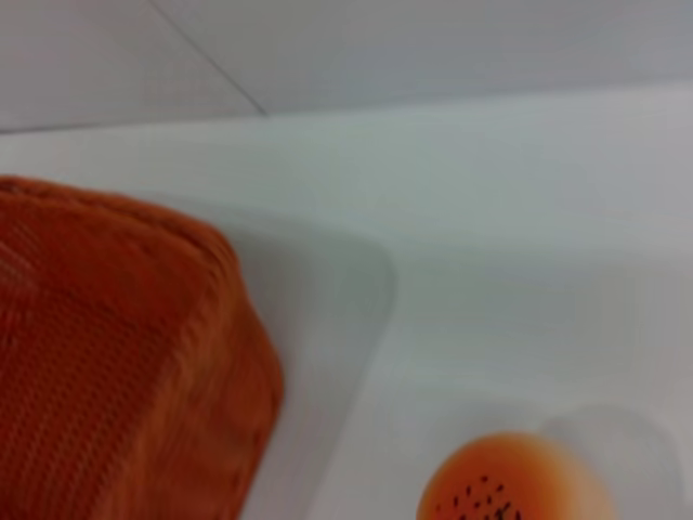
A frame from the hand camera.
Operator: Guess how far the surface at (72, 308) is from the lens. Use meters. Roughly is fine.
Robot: Roughly 0.46 m.
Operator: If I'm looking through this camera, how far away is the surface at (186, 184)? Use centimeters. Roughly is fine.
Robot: About 50 cm from the camera.
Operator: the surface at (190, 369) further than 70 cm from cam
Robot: no
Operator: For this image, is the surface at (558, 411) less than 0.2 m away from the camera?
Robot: no
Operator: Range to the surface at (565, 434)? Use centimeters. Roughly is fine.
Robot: The camera is 31 cm from the surface at (565, 434).
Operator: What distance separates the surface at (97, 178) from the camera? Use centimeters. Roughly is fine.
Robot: That's 55 cm.
